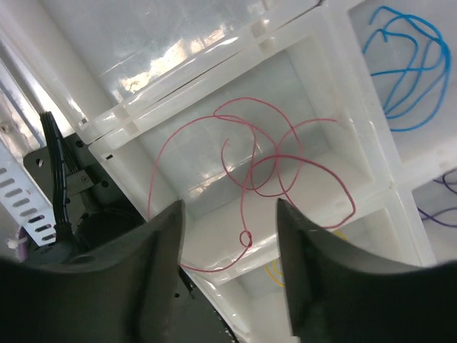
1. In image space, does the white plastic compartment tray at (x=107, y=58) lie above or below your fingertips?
above
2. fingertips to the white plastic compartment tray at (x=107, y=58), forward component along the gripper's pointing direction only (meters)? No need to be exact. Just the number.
0.13
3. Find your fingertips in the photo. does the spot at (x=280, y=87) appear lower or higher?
higher
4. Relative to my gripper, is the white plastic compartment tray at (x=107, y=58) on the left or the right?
left
